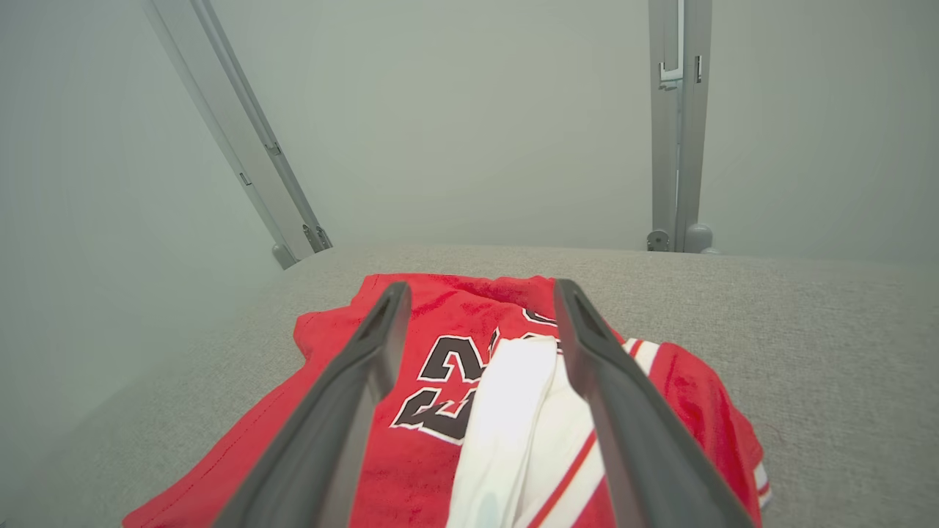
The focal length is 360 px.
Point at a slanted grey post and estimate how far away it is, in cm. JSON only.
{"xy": [243, 147], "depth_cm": 95.0}
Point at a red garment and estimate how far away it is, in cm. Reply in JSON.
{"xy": [458, 312], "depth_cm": 32.0}
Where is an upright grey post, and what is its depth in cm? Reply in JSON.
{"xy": [670, 133], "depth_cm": 54.7}
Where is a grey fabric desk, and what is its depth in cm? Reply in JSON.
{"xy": [822, 353], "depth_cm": 21.9}
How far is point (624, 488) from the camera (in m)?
0.062
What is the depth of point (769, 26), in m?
0.430
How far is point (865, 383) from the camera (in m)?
0.196
